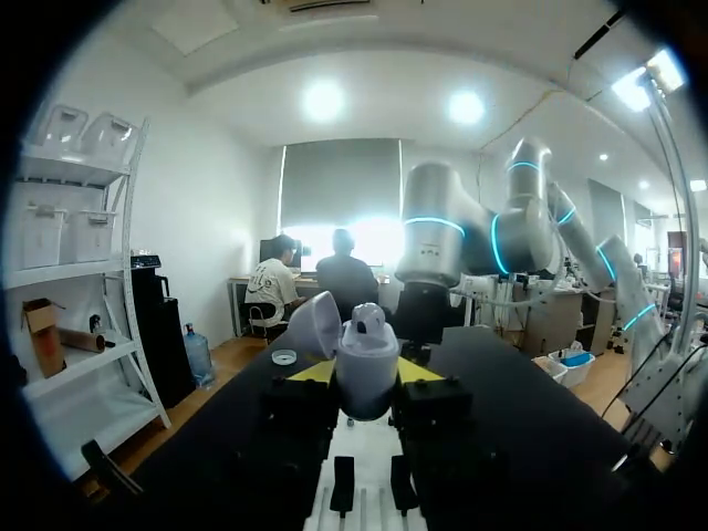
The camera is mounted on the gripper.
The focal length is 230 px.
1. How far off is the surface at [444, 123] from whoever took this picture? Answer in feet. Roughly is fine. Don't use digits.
seven feet
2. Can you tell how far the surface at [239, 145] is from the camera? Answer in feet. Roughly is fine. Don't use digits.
seven feet
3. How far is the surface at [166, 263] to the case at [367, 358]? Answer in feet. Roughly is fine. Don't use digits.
seven feet
